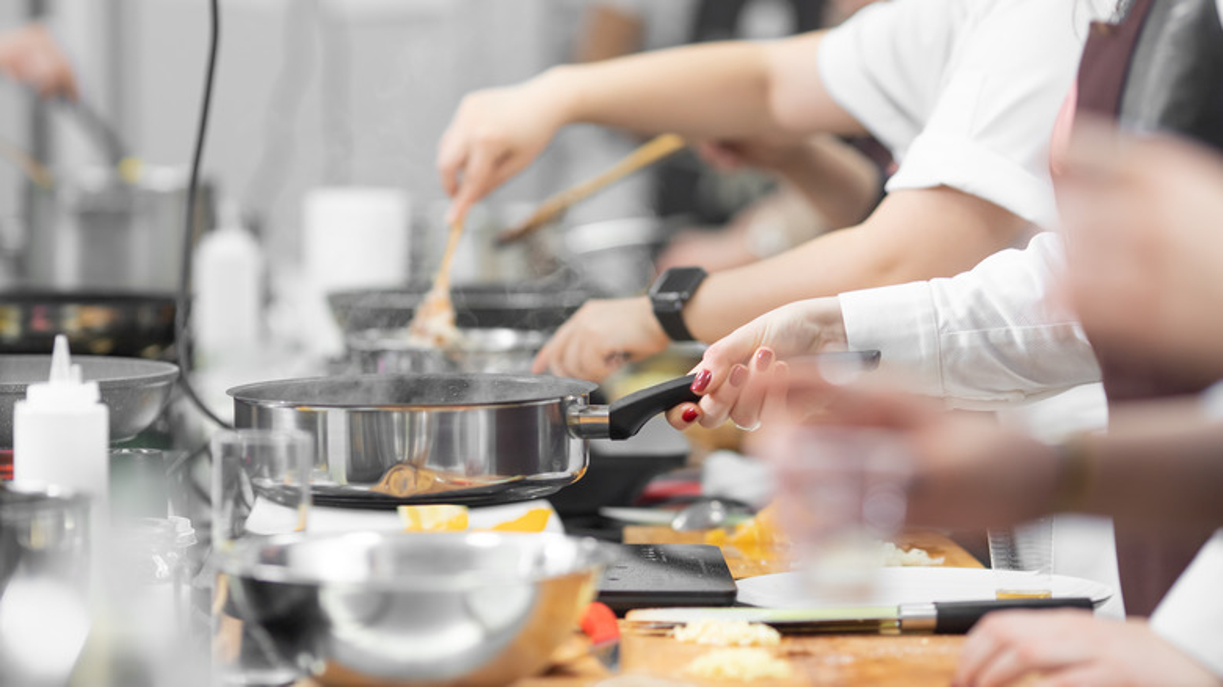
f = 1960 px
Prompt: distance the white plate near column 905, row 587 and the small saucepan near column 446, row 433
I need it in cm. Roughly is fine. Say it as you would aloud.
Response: Thirty-four centimetres.

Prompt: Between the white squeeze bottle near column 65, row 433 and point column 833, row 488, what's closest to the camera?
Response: Point column 833, row 488.

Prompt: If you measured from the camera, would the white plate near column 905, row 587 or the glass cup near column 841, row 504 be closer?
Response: The glass cup.

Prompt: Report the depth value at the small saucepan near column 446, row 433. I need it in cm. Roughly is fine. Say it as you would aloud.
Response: One hundred thirty-two centimetres.

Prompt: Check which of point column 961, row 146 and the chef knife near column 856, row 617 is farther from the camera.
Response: Point column 961, row 146.

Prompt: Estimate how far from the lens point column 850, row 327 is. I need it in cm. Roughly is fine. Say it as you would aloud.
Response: One hundred forty-five centimetres.

